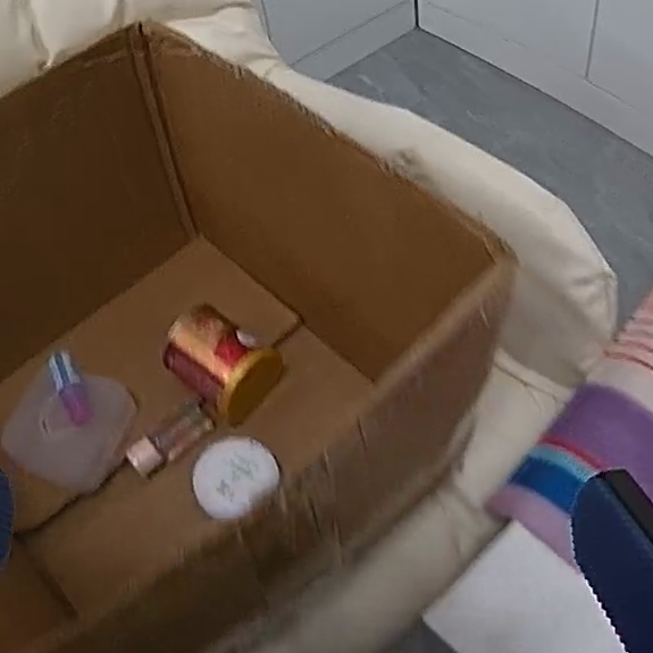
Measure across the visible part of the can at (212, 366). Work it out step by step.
True size ≈ 5.1 cm
Edge pixels: (192, 390), (243, 332)
Size in pixels = √((243 - 192)² + (390 - 332)²) = 77 px
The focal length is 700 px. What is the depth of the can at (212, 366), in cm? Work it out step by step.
Depth = focal length × true size / size in pixels = 700 × 5.1 / 77 = 46.4 cm
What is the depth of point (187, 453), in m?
0.466
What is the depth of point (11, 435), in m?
0.456
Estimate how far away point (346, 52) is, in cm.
135.4
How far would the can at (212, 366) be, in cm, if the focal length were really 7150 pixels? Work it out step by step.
Depth = focal length × true size / size in pixels = 7150 × 5.1 / 77 = 473.6 cm
